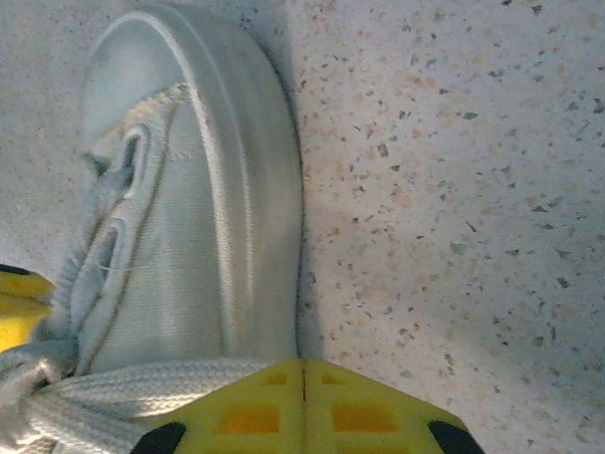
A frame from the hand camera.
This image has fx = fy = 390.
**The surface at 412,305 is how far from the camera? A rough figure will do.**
12cm

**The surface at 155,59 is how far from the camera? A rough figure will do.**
13cm

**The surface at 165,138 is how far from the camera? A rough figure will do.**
12cm

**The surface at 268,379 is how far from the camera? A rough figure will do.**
8cm

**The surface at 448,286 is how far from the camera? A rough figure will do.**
12cm

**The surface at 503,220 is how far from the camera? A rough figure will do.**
11cm

